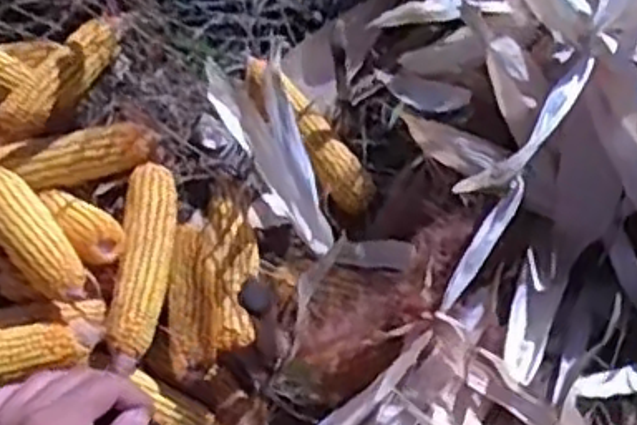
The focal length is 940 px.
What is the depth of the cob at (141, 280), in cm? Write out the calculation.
Edge pixels: (157, 163), (125, 373)
True span ~ 20.7 cm
Span in pixels = sqrt((157 - 125)**2 + (373 - 163)**2) = 212 px
Distance = focal length * true span / span in pixels = 940 * 20.7 / 212 = 91.8 cm
